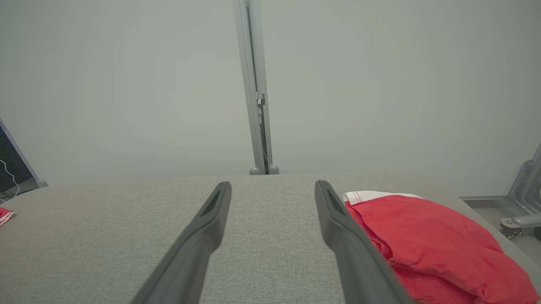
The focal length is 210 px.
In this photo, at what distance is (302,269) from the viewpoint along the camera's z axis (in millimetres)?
252

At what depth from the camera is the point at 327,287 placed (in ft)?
0.758

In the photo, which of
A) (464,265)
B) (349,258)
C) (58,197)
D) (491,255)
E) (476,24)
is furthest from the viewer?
(476,24)

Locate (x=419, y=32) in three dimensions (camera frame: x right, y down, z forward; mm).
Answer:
(421, -380, 565)

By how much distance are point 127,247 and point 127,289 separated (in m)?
0.075

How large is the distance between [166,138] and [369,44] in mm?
728

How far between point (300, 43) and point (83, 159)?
0.935 metres

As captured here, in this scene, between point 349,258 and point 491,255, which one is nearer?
point 349,258

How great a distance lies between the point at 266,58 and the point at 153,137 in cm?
49.0

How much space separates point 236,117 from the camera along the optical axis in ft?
2.348

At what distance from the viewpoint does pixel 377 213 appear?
0.910ft

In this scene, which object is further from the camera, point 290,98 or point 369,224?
point 290,98

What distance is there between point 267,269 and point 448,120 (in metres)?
0.777

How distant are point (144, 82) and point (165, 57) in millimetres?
114

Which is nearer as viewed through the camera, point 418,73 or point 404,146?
point 418,73

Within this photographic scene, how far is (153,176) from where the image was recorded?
2.786 ft

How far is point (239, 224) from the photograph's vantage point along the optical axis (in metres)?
0.327

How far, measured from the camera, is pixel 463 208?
352 millimetres

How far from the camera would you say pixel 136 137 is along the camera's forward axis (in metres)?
0.774

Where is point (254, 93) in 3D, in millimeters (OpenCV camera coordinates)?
(-48, -244, 680)

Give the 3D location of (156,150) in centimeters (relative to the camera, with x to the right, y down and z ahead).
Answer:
(-43.0, -6.7, 79.5)

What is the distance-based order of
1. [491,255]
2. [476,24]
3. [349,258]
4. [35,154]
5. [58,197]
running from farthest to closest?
[35,154] → [476,24] → [58,197] → [491,255] → [349,258]

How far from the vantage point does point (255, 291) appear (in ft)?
0.760
